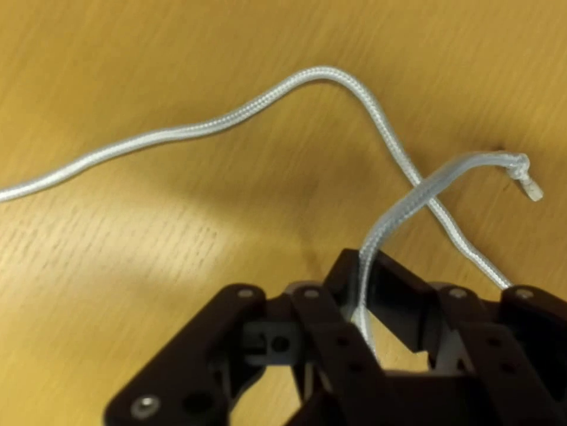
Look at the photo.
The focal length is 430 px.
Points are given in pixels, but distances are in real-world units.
direct distance the spot at pixel [466, 246]–the spot at pixel [440, 120]: 7 cm
the spot at pixel [524, 228] observed depth: 23 cm
camera-to-spot at pixel [50, 402] distance: 21 cm
d(the spot at pixel [310, 374], the spot at pixel [103, 244]): 14 cm
